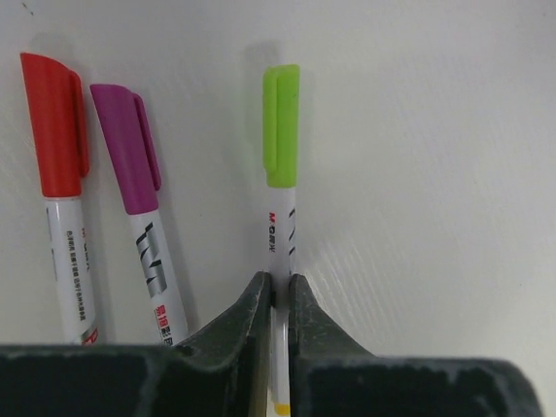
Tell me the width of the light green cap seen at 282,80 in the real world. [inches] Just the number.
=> 0.4
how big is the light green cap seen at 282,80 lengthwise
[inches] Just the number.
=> 1.6
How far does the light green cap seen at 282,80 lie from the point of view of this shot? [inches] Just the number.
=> 4.9
